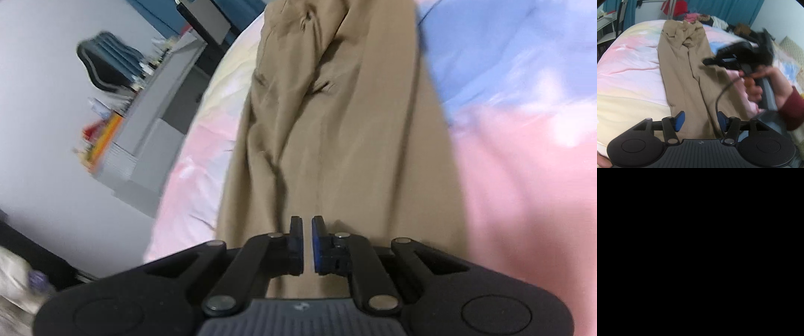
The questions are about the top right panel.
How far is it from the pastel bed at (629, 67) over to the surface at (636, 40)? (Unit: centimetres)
The distance is about 18.6 cm.
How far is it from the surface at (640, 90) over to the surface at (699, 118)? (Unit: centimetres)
The distance is about 15.0 cm.
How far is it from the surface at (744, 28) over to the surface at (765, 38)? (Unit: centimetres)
The distance is about 188.2 cm.
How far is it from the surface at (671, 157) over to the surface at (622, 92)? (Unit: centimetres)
The distance is about 21.6 cm.
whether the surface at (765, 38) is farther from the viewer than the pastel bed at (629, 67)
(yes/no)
no
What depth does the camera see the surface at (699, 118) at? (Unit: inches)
Close to 7.5 in.
